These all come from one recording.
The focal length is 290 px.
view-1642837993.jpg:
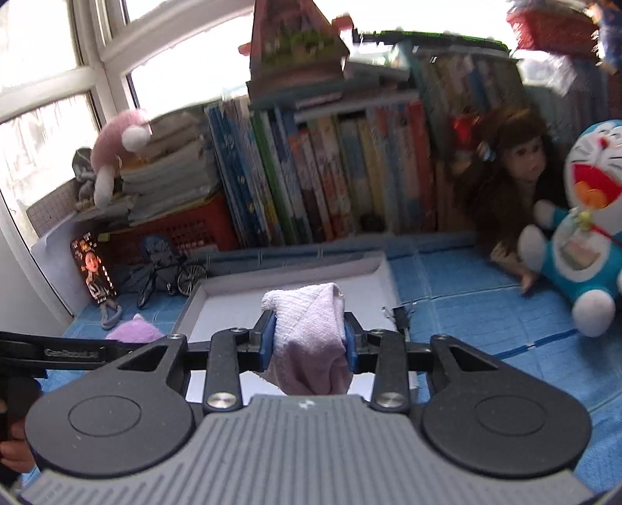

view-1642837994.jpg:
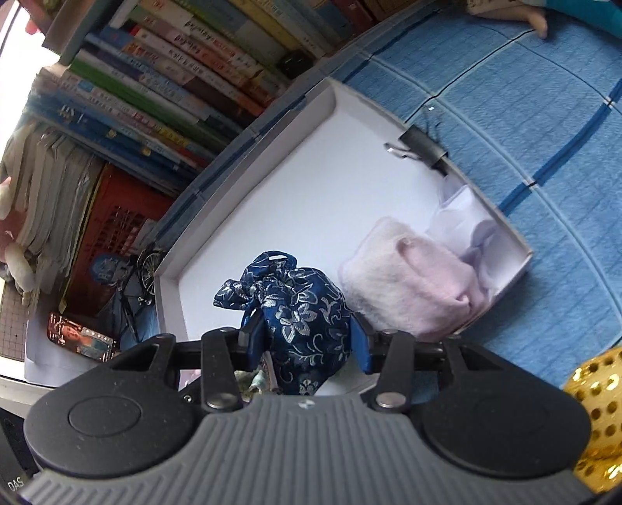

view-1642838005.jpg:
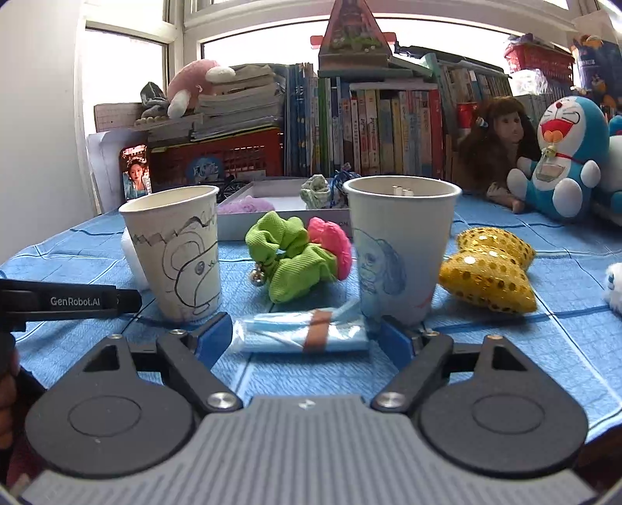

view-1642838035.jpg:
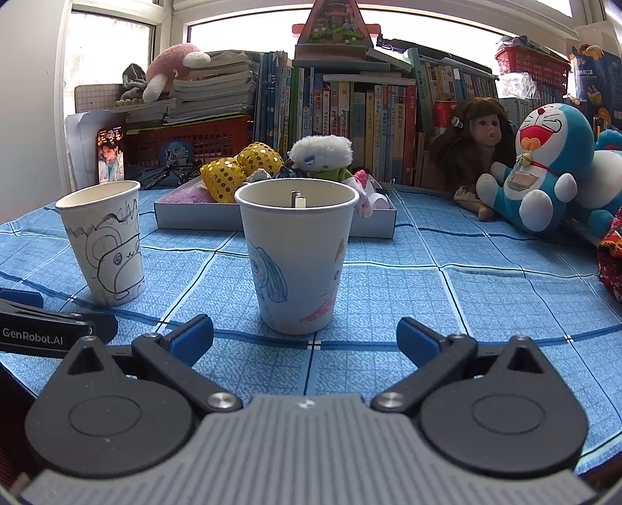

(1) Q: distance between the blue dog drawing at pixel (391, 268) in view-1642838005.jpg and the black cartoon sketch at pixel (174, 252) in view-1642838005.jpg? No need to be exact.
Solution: 14 cm
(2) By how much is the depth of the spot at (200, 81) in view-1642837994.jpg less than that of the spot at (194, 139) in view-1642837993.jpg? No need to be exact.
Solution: 14 cm
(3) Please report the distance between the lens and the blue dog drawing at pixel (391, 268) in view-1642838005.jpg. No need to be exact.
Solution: 17 cm
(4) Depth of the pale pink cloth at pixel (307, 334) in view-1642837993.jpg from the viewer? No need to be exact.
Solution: 12 cm
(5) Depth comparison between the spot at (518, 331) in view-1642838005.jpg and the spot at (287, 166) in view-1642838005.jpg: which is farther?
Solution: the spot at (287, 166) in view-1642838005.jpg
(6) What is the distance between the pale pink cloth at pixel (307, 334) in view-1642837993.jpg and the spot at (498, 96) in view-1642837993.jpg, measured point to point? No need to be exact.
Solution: 52 cm
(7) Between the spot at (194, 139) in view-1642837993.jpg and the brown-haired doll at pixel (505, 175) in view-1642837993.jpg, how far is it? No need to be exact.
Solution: 48 cm
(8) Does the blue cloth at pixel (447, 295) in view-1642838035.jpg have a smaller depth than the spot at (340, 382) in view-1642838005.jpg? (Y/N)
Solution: N
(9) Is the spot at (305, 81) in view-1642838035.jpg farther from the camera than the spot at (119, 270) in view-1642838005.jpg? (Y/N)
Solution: Y
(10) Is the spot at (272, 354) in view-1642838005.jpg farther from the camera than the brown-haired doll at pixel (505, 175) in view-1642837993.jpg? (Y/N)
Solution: N
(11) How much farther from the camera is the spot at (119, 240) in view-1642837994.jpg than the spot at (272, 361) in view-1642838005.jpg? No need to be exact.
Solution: 22 cm
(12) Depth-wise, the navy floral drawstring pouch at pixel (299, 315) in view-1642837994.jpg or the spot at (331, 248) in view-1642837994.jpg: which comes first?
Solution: the navy floral drawstring pouch at pixel (299, 315) in view-1642837994.jpg
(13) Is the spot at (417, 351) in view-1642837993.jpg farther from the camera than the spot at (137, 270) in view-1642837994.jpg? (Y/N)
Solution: N
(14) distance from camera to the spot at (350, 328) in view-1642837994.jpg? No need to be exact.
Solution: 13 cm
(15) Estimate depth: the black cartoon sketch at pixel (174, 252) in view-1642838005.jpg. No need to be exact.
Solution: 18 cm
